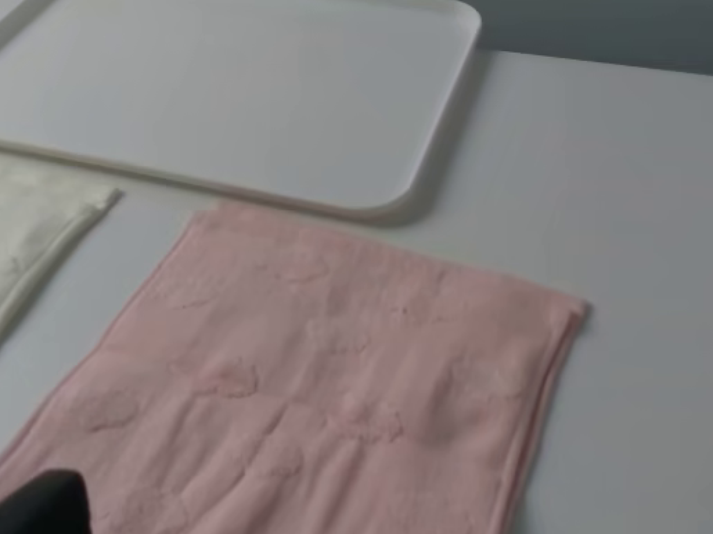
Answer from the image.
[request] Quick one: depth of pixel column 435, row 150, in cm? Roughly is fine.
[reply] ~59 centimeters.
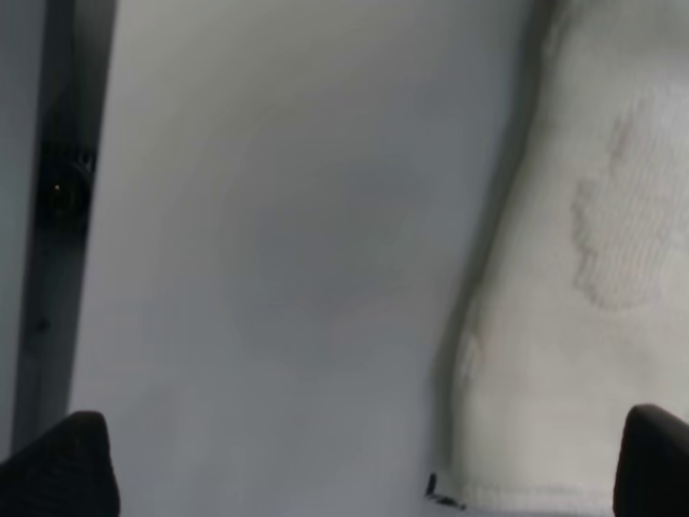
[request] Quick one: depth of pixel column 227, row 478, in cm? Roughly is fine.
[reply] ~18 centimeters.
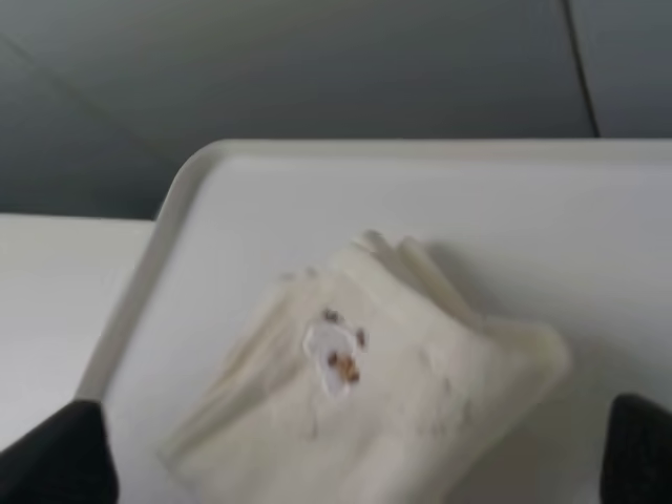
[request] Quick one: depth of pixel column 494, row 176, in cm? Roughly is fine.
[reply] ~34 centimeters.
